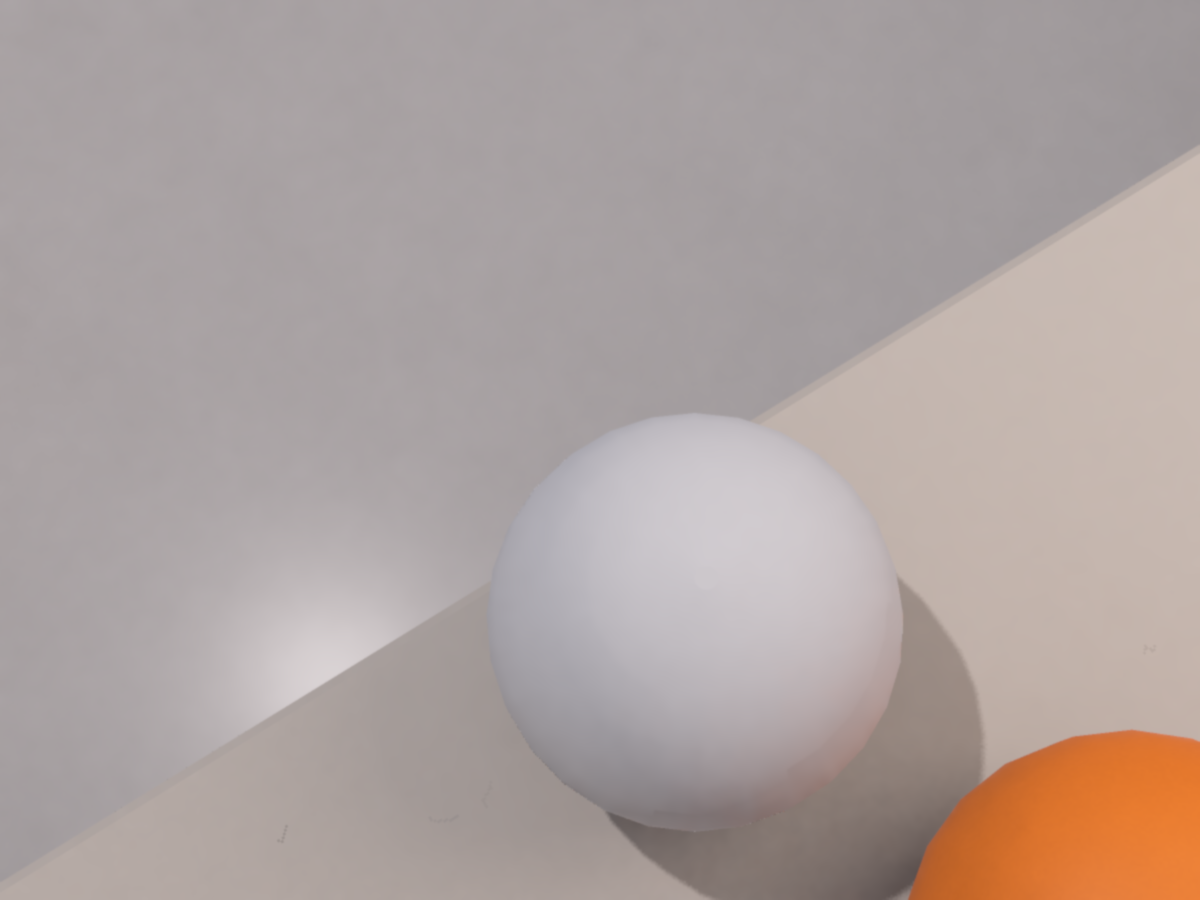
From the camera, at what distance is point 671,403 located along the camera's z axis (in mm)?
1092

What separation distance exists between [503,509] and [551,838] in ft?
2.62

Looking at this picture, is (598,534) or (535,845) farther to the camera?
(535,845)

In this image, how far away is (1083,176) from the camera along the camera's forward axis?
1.14m

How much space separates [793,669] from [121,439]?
3.080 feet

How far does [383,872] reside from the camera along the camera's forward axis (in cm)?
27.3

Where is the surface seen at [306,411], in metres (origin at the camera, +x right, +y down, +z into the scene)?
(-0.206, -0.027, 1.091)

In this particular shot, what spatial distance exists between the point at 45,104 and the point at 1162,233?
102.5cm

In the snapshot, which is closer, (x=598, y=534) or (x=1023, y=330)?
(x=598, y=534)

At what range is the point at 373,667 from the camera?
28.3 centimetres

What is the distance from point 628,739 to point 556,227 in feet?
3.05

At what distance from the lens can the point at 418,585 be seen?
1.06 m

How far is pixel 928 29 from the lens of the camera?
46.26 inches

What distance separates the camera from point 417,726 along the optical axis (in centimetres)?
28.0

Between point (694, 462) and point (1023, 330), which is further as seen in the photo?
point (1023, 330)

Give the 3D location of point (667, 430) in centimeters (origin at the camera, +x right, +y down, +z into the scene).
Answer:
(1.0, -0.3, 23.9)

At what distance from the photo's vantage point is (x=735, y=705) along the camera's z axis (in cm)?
22.0
